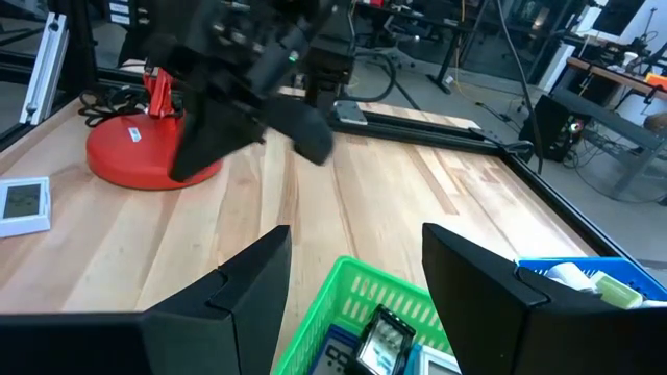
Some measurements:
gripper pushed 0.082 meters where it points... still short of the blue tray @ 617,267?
Yes
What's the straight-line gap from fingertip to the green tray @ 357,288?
16.8 centimeters
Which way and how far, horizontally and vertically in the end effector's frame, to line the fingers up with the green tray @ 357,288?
0.9 centimeters to the right, 11.3 centimeters down
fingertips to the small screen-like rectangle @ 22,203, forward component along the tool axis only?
16.9 centimeters
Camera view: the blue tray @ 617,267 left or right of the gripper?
Right
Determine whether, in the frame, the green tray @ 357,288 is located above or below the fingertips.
Below
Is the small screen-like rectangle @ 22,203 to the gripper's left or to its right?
Left
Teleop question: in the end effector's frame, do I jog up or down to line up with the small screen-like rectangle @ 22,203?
Down
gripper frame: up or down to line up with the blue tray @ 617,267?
Down
